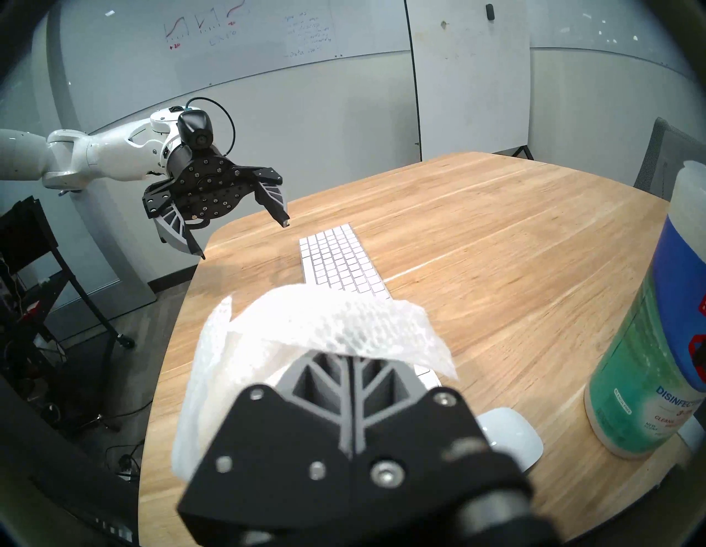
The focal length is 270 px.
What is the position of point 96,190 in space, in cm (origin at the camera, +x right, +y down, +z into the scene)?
(-167.2, -50.5, 148.0)

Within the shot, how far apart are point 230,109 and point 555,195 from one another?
1.827 m

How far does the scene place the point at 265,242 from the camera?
593 millimetres

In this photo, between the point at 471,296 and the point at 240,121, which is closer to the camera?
the point at 471,296

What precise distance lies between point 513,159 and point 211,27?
180.1 centimetres

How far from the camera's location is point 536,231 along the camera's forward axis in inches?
17.49

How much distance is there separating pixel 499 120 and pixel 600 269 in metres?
2.330

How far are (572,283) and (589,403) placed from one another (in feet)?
0.633

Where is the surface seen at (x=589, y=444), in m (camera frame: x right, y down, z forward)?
(0.205, 0.152, 0.174)

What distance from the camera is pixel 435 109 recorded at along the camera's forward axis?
184.1 cm

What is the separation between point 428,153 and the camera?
78.52 inches

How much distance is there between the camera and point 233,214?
75.64 inches

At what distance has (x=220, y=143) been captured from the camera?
167.2cm

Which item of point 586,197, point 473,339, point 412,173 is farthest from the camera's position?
point 412,173

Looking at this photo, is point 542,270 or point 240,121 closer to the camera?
point 542,270

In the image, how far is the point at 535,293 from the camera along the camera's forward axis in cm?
32.9

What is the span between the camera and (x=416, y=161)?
2.270 metres
